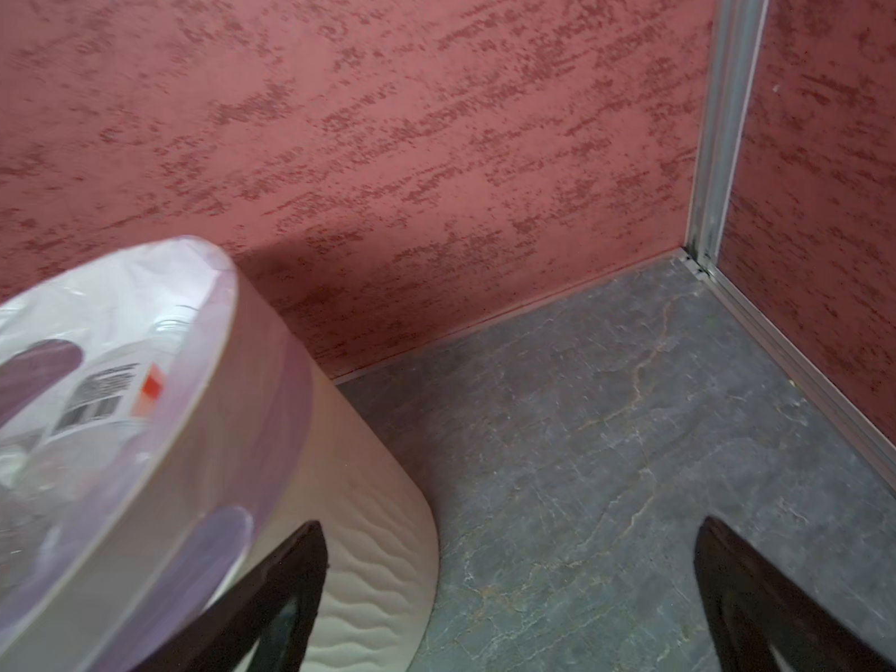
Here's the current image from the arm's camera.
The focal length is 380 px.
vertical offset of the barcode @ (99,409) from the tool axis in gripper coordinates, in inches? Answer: The up/down offset of the barcode @ (99,409) from the tool axis, in the tool frame, is 1.3 in down.
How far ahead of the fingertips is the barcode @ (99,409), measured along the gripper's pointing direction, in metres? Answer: Counting only the direction the gripper points, the barcode @ (99,409) is ahead of the jaw tips by 0.093 m.
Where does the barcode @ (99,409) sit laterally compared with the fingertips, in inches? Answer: In the left-right direction, the barcode @ (99,409) is displaced from the claw by 8.0 in to the left.
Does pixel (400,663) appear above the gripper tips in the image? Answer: No.
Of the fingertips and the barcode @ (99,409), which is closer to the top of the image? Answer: The barcode @ (99,409) is closer to the top edge than the fingertips.
